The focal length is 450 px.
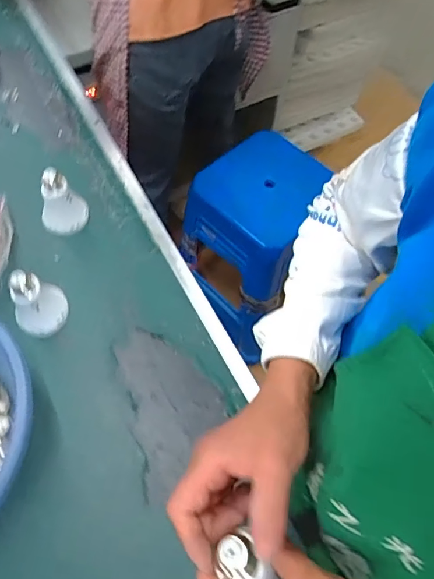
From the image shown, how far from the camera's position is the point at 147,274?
0.612 m

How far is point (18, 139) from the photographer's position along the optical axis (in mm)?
732

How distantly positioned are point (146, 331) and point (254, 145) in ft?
2.111

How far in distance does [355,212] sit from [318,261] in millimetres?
53

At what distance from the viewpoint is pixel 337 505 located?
0.286 meters

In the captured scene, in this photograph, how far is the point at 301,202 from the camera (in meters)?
1.001

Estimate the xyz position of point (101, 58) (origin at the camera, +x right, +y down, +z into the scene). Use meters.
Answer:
(-0.224, -0.447, 0.846)

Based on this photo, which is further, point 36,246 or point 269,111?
point 269,111

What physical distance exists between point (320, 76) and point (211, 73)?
549mm

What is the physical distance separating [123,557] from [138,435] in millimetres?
116

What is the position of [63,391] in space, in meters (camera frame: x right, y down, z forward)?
(-0.181, 0.121, 0.528)

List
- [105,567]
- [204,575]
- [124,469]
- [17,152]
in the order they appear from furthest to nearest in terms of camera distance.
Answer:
[17,152] → [124,469] → [105,567] → [204,575]

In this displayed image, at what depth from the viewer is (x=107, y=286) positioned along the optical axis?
0.593 metres

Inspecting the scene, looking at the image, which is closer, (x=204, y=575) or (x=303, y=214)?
(x=204, y=575)

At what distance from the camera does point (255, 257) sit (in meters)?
0.985

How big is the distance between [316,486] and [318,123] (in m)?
1.546

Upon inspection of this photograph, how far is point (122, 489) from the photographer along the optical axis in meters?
0.484

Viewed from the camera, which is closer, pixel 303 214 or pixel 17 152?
pixel 17 152

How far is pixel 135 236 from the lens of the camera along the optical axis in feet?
2.091

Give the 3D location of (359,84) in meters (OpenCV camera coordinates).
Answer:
(0.505, -0.730, 1.609)

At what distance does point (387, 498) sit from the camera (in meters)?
0.255

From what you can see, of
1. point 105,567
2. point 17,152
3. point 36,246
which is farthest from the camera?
point 17,152

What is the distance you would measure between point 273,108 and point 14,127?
0.894 m
